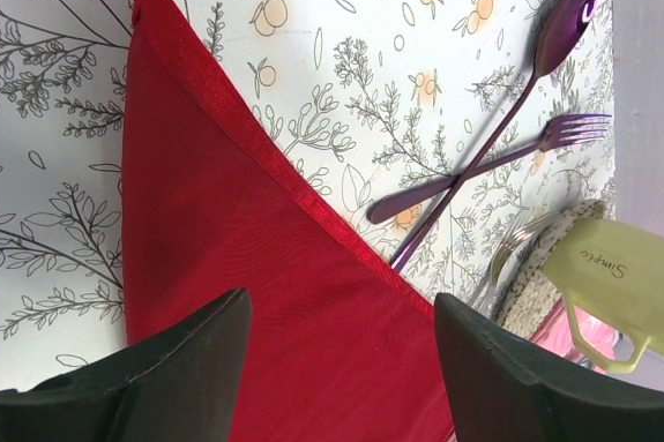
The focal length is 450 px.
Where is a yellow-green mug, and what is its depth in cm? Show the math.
Pixel: (642, 282)
Opposite edges: (582, 352), (656, 235)
Apparent size = √((656 - 582)² + (352 - 235)²) = 138 px
True size ≈ 10.5 cm
Depth = focal length · true size / apparent size = 450 · 10.5 / 138 = 34.2 cm
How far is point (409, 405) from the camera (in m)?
0.346
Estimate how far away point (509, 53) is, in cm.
23.9
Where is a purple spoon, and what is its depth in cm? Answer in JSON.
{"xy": [565, 27], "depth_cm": 24.4}
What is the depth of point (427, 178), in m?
0.243
